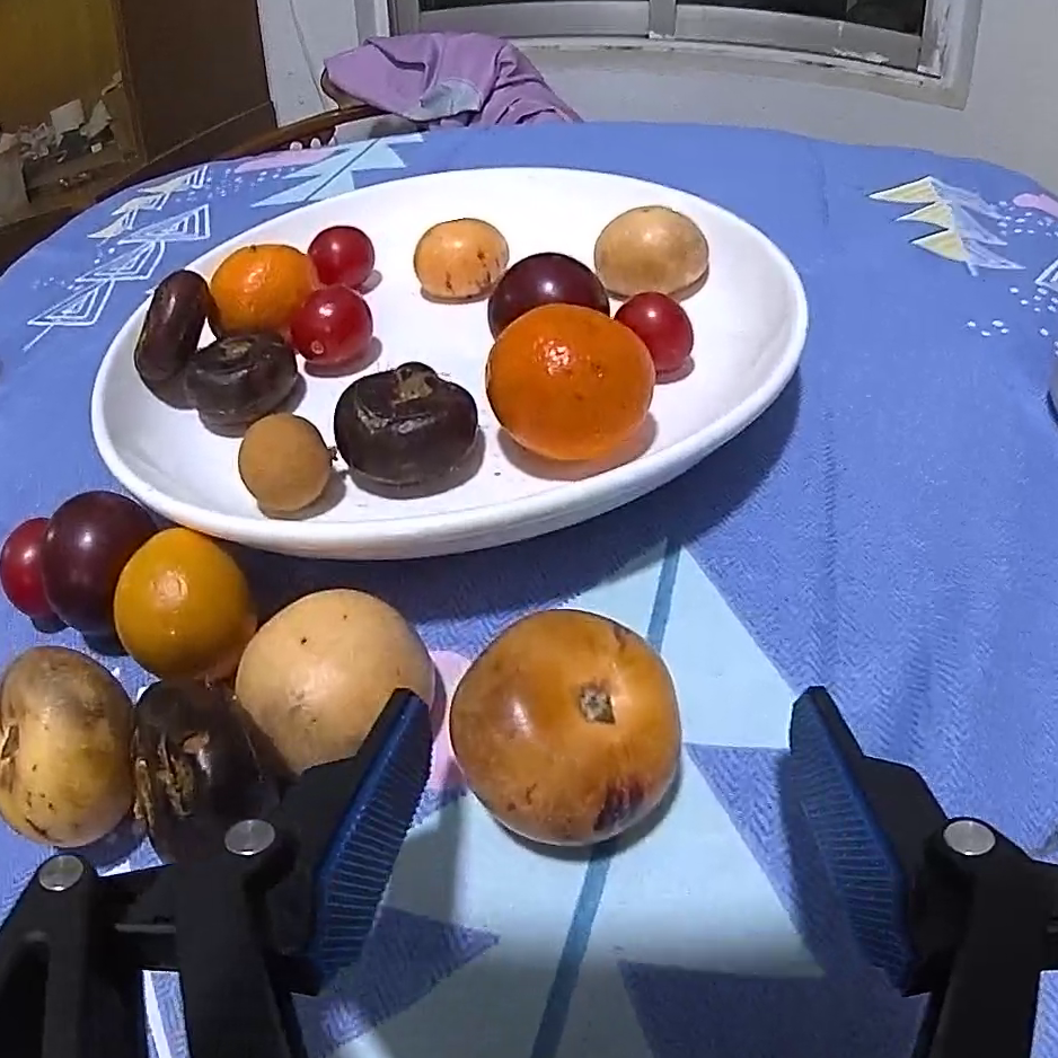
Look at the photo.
A lid slides in horizontally and hides the larger orange-brown fruit at (567, 733) only after hiding the dark brown fruit at (405, 423). From which side of the image does it enter: left or right?
Left.

When passing the dark brown fruit at (405, 423) over to the larger orange-brown fruit at (567, 733), does the object travel rightward in the photo?
Yes.

By the rule that equal-sized things look smaller with distance, which of two equal-sized objects at these positions would seem largest, the dark brown fruit at (405, 423) or the larger orange-brown fruit at (567, 733)?
The larger orange-brown fruit.

If the photo were rotated 90 degrees clockwise, which would be further right: the larger orange-brown fruit at (567, 733) or the dark brown fruit at (405, 423)?
The dark brown fruit.

If pixel rows were numbered from the bottom of the photo upward, which of the dark brown fruit at (405, 423) or the larger orange-brown fruit at (567, 733) would sit on a higher-numbered row?
The dark brown fruit.

For a time-of-flight sensor at the lens, would the larger orange-brown fruit at (567, 733) or the dark brown fruit at (405, 423) return its echo earlier? Answer the dark brown fruit at (405, 423) or the larger orange-brown fruit at (567, 733).
The larger orange-brown fruit.

